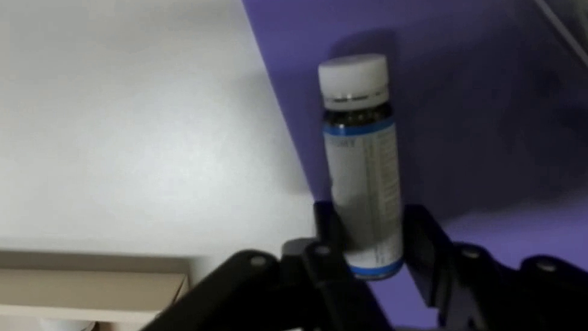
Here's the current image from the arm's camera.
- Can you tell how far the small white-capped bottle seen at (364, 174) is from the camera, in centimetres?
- 15cm
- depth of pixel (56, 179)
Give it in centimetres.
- 18cm
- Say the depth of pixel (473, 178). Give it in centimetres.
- 17cm
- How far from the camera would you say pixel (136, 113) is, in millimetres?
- 171mm
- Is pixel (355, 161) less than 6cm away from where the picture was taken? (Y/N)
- N
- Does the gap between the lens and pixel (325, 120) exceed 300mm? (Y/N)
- N
